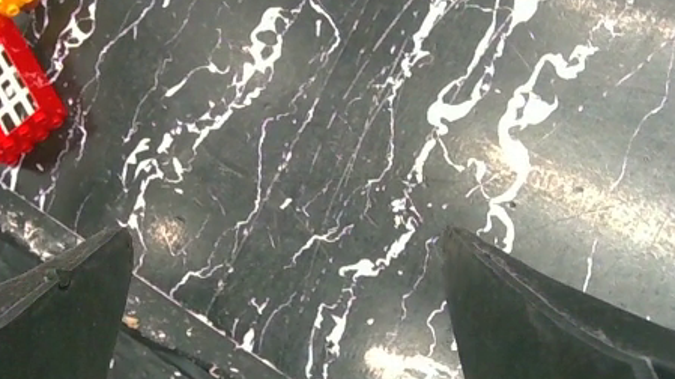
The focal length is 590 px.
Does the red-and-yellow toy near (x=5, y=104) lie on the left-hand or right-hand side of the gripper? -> Left.
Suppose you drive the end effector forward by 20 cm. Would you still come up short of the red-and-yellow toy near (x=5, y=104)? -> Yes.
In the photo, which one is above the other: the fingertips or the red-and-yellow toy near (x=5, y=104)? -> The red-and-yellow toy near (x=5, y=104).
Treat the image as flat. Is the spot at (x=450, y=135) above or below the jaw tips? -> Above.
